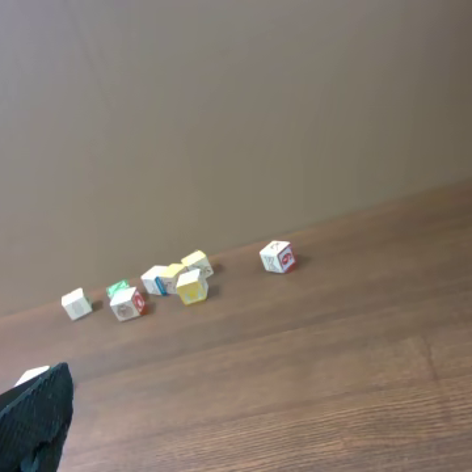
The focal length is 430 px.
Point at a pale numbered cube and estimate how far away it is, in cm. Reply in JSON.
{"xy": [126, 303], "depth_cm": 54.6}
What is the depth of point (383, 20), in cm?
52.9
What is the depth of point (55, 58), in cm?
54.8
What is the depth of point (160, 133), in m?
0.59
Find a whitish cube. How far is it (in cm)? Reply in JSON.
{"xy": [196, 261], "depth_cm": 58.1}
